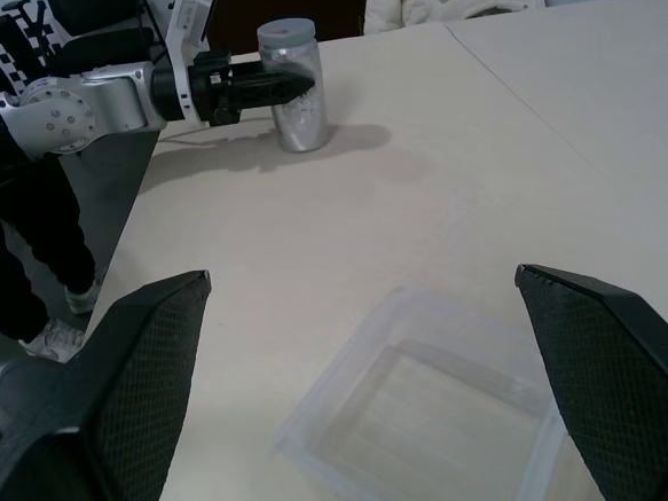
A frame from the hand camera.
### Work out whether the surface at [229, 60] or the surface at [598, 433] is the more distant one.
the surface at [229, 60]

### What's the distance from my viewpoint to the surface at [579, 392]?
8.0 cm

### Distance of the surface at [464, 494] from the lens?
20.7 cm

